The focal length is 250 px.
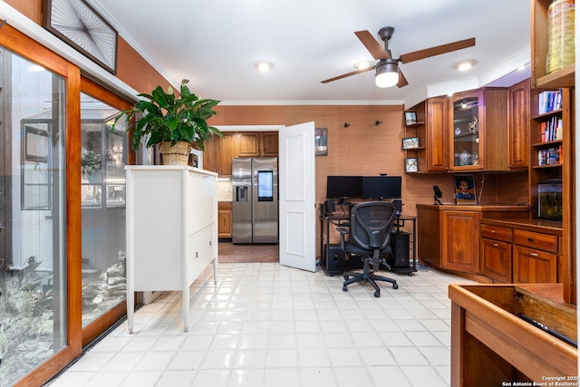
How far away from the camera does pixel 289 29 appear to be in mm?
2125

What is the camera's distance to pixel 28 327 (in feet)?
4.82

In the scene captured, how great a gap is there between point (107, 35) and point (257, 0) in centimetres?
119

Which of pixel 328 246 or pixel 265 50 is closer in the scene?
pixel 265 50

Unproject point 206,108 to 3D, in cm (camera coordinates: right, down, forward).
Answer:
(-71, -72, 213)

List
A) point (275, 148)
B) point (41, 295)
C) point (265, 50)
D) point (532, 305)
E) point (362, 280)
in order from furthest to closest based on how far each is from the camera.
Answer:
point (275, 148)
point (362, 280)
point (265, 50)
point (41, 295)
point (532, 305)

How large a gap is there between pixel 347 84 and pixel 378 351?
115 inches

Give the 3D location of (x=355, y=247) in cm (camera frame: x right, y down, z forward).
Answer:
(73, 60, 279)

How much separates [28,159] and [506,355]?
90.6 inches

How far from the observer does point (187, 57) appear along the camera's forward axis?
8.47 ft

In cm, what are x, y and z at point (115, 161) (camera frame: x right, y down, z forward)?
(-154, -28, 222)

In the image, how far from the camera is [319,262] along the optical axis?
12.3 feet

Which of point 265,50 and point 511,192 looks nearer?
point 265,50

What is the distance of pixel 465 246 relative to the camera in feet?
10.1

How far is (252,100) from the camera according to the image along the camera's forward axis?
3789 millimetres

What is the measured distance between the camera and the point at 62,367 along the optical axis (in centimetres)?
156

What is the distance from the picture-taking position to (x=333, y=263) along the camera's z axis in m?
3.36

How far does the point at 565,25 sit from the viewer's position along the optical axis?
59cm

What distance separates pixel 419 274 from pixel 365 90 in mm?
2580

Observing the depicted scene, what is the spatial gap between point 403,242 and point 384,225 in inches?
35.5

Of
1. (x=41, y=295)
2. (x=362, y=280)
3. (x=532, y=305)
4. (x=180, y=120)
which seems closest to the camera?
(x=532, y=305)

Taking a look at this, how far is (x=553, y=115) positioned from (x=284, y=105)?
313 centimetres
